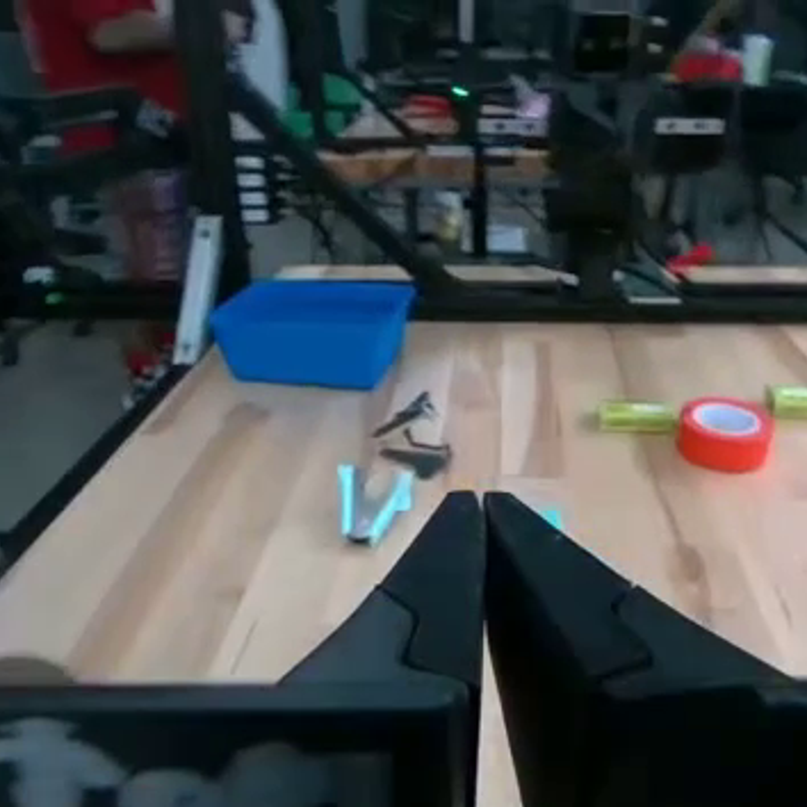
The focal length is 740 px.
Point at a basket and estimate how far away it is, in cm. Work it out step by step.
Pixel: (304, 331)
Endpoints: (212, 331), (401, 337)
Span in the image = √((401 - 212)² + (337 - 331)²) = 189 px
Actual span ≈ 15.6 cm
Depth = focal length × actual span / span in the image = 740 × 15.6 / 189 = 61.1 cm
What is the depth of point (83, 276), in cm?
82.3
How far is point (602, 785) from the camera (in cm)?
6.0
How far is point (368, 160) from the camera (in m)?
1.724
